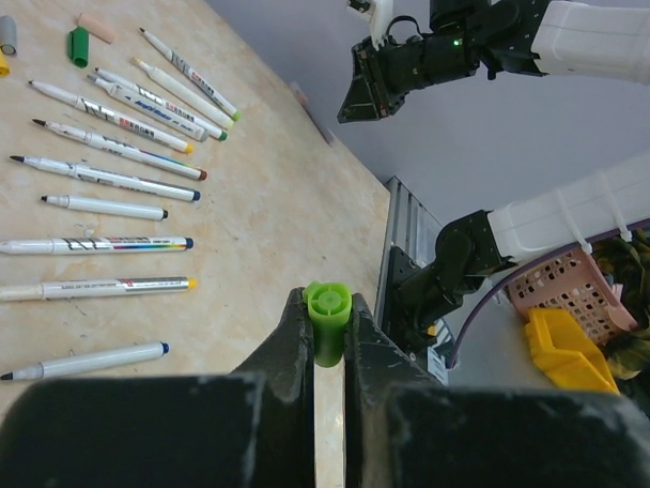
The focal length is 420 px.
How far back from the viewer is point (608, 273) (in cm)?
85.7

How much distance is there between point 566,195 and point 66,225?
428 mm

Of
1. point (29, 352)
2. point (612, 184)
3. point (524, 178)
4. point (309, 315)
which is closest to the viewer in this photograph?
point (309, 315)

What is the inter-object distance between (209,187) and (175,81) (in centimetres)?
12.6

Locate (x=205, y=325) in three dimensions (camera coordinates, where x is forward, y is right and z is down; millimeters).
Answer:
(308, -88, 60)

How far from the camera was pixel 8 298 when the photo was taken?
22.1 cm

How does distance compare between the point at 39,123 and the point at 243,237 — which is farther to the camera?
the point at 243,237

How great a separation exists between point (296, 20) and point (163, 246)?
0.485 meters

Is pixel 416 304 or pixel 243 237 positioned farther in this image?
pixel 416 304

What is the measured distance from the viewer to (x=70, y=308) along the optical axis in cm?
24.6

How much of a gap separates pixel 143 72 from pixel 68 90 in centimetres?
9.7

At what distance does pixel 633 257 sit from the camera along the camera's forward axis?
0.837 meters

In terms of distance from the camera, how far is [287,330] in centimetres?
10.4

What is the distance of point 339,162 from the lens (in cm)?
64.1

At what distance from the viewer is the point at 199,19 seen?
560 millimetres

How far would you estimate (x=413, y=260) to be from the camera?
60.7cm

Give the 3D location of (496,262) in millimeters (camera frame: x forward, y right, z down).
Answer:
(430, 178, 19)

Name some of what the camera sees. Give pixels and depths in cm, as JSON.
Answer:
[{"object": "green cap", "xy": [328, 303], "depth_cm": 12.5}, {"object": "yellow bin", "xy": [561, 354], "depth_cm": 71.9}]
